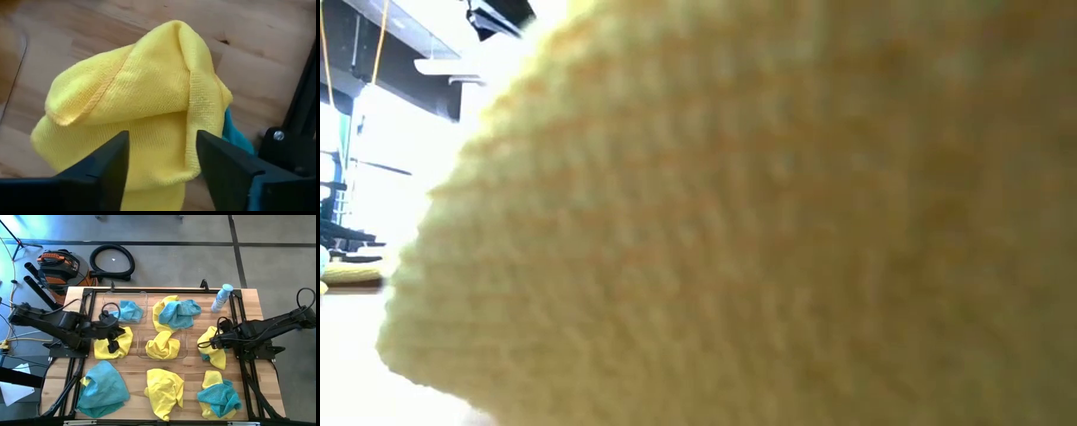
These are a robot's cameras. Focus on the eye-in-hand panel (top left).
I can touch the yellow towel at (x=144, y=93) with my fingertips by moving 0.5 inches left, 0.6 inches up and 1.5 inches forward.
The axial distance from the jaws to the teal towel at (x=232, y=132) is 3.3 inches.
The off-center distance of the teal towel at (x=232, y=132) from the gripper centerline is 3.1 inches right.
